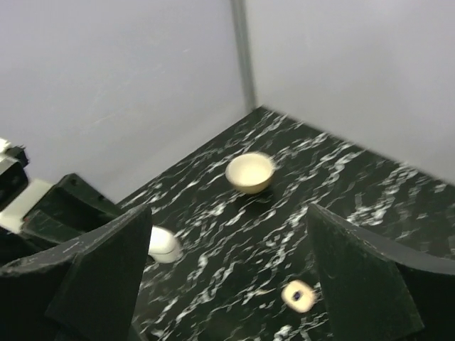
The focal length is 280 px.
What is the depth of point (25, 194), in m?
0.274
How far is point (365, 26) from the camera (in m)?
0.580
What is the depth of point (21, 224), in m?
0.264
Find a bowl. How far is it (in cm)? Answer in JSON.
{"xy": [250, 170], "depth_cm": 72.4}
